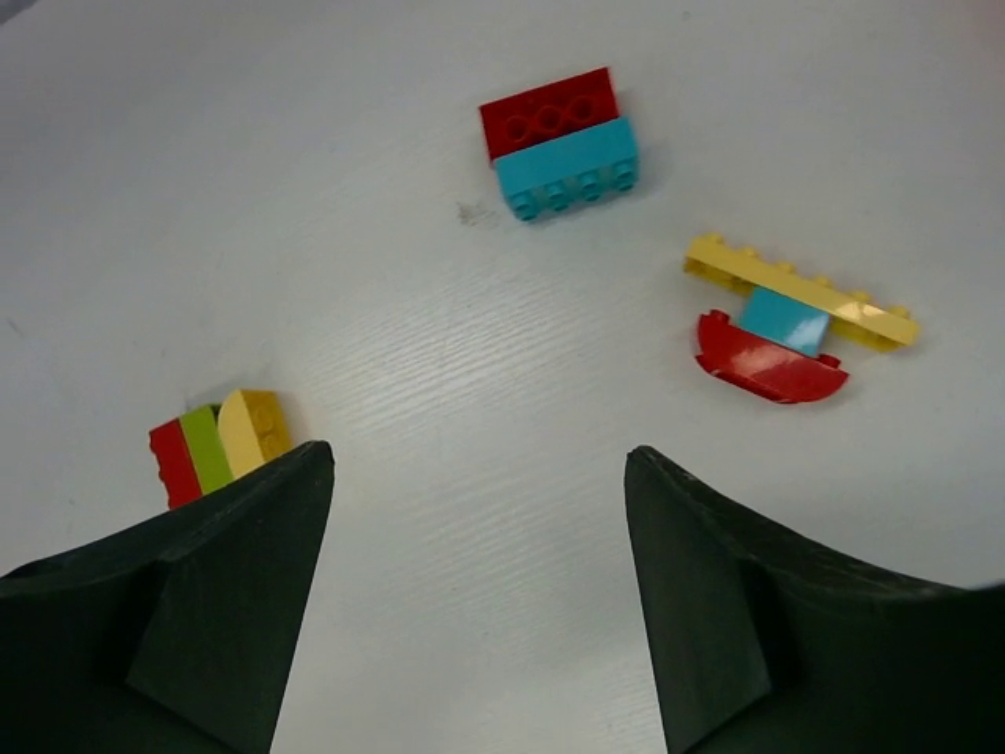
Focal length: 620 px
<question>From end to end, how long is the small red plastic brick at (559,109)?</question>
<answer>6.1 centimeters, roughly.</answer>
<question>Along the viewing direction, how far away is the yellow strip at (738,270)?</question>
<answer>About 25.5 centimeters from the camera.</answer>
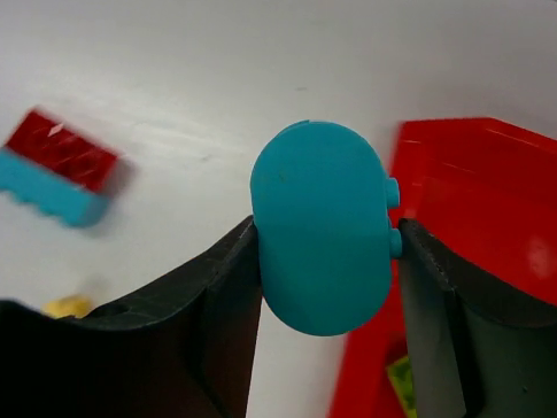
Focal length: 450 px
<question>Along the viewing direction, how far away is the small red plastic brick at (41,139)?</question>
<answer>About 27.7 centimeters from the camera.</answer>
